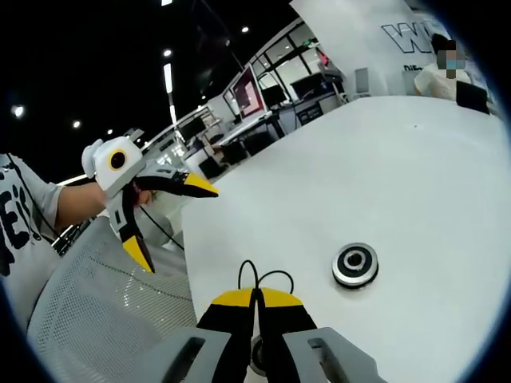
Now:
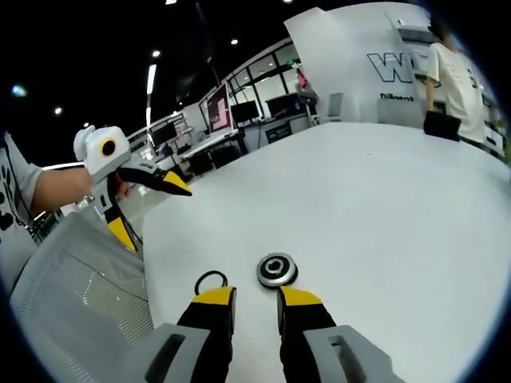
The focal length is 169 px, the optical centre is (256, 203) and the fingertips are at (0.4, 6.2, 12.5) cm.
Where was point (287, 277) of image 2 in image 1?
[369, 275]
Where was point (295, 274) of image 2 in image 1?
[376, 272]
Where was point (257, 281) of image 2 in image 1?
[332, 278]
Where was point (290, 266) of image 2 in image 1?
[372, 261]
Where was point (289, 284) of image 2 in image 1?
[368, 283]
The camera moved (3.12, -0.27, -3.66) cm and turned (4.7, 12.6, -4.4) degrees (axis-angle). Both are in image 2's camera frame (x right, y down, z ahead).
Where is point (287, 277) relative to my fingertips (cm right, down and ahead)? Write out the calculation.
Match in image 1: (369, 275)
Lens distortion: too large to triangulate
Depth by eye ≈ 15.4 cm
Right of the camera ≈ 3.1 cm
Down from the camera ≈ 7.3 cm
From the fingertips = (right, down, depth) - fingertips = (3.1, 7.3, 15.4) - (0.4, 6.2, 12.5) = (2.7, 1.1, 2.9) cm
Would the fingertips close on that exact spot? no
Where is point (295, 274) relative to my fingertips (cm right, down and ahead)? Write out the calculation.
Match in image 1: (376, 272)
Lens distortion: too large to triangulate
Depth by eye ≈ 16.2 cm
Right of the camera ≈ 4.0 cm
Down from the camera ≈ 7.4 cm
From the fingertips = (right, down, depth) - fingertips = (4.0, 7.4, 16.2) - (0.4, 6.2, 12.5) = (3.6, 1.2, 3.7) cm
Would the fingertips close on that exact spot? no
